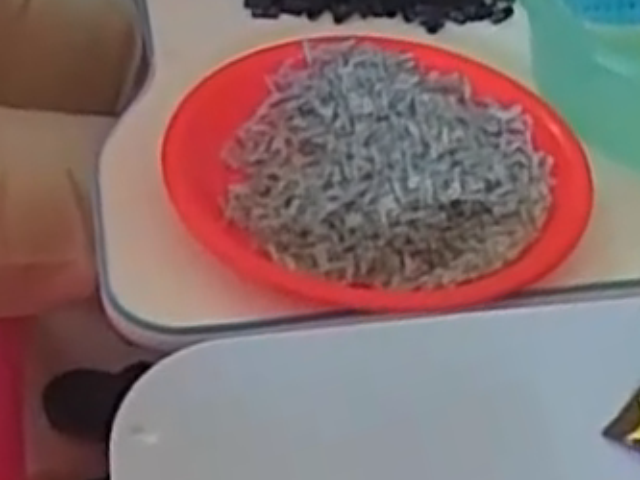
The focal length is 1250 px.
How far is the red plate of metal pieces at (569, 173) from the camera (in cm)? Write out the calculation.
Edges: (161, 173), (592, 173)
Real span ~ 23.9 cm
Span in the image = 592 - 161 = 431 px
Depth = focal length * real span / span in the image = 1250 * 23.9 / 431 = 69.3 cm
